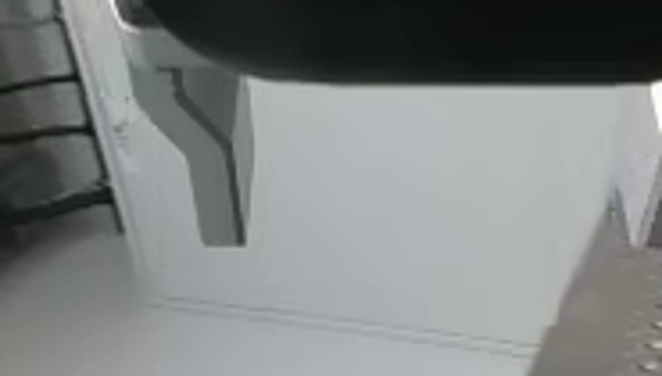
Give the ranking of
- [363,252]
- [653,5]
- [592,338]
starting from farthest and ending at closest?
[363,252] > [592,338] > [653,5]

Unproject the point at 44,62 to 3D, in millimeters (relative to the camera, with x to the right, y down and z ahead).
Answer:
(-552, -242, 2105)

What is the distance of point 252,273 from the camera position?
1885 millimetres

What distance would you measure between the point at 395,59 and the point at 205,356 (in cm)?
180.6

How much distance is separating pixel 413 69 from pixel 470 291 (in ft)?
5.347

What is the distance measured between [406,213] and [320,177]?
0.485ft

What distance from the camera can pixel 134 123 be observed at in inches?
71.47

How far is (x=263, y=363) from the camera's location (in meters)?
1.822

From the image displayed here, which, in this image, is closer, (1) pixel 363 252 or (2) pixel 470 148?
(2) pixel 470 148

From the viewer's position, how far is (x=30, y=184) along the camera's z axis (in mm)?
2299

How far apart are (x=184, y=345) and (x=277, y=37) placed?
1847mm

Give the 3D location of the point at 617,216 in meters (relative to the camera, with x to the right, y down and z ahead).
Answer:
(0.201, 0.020, 0.762)

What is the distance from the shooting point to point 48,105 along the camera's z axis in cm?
216.8

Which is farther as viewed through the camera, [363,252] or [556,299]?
[363,252]

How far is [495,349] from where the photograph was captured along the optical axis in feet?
5.730

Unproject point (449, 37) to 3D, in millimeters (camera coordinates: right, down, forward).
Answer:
(11, -14, 99)

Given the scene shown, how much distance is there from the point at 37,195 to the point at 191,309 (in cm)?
51.9

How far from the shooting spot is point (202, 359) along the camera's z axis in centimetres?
185.8

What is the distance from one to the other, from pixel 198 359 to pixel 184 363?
0.98 inches

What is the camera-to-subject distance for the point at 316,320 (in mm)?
1881

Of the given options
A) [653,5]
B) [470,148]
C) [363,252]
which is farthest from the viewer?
[363,252]

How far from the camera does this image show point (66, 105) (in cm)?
214.6
